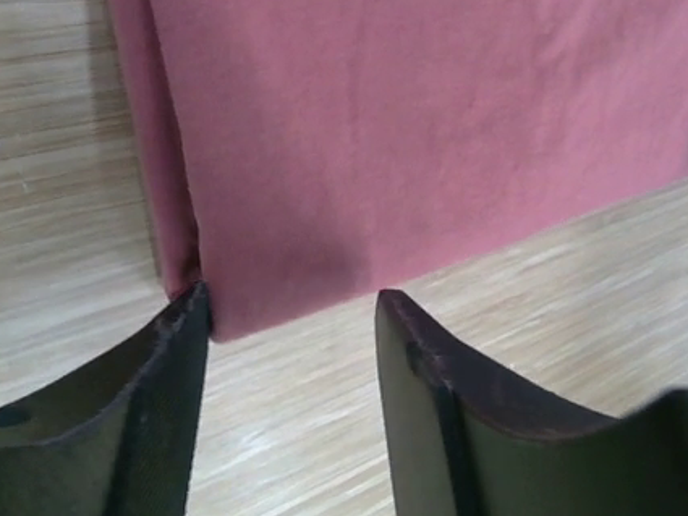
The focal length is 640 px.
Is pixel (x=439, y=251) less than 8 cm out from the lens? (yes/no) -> no
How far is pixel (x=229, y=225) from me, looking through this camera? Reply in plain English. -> The distance from the camera to pixel (x=229, y=225) is 14.9 cm.
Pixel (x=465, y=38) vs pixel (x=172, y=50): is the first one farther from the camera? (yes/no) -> yes
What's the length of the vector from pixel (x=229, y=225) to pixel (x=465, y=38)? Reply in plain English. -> Pixel (x=229, y=225) and pixel (x=465, y=38) are 8.1 cm apart.
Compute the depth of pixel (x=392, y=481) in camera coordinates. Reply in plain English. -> Along the camera's viewing axis, pixel (x=392, y=481) is 11.3 cm out.
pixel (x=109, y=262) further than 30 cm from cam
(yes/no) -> no
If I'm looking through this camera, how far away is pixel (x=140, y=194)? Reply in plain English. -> Measured from the camera, pixel (x=140, y=194) is 15.7 cm away.
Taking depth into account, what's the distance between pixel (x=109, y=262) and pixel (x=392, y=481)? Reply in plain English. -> Measured in 3D, the distance from pixel (x=109, y=262) to pixel (x=392, y=481) is 9.1 cm.
